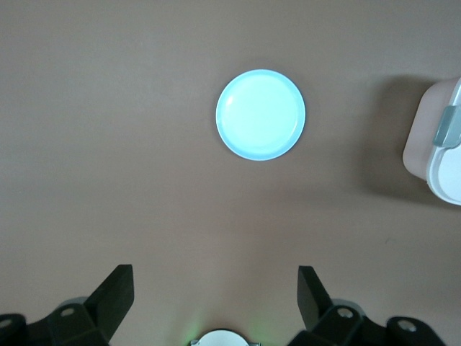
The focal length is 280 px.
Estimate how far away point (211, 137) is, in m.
0.618
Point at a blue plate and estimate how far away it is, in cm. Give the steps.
Position in the image: (260, 108)
Opposite edges: (260, 69), (260, 160)
Size in the image = 160 - 69 = 91 px
True size: about 18.7 cm
Distance = focal length * true size / size in the image = 280 * 18.7 / 91 = 57.5 cm
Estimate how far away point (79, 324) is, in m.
0.096
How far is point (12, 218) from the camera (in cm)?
69.3
